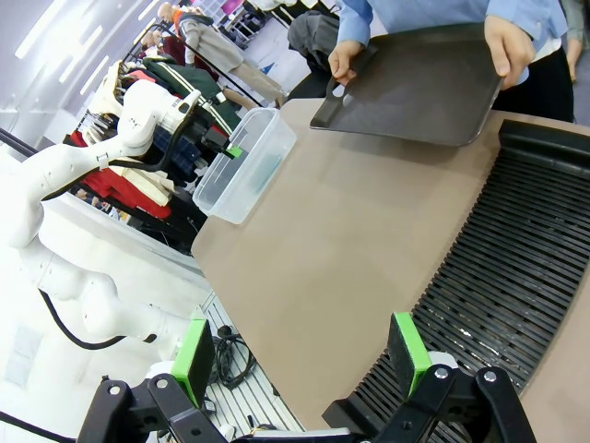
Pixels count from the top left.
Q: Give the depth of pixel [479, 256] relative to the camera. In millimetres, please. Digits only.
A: 375
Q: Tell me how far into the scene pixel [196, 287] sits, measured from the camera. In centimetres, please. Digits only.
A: 207.1
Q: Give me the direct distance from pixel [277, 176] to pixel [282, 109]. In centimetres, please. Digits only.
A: 32.3
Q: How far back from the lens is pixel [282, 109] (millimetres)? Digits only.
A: 1056
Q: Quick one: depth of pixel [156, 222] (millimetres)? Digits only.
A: 2068
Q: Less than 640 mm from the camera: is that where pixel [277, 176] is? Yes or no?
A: no
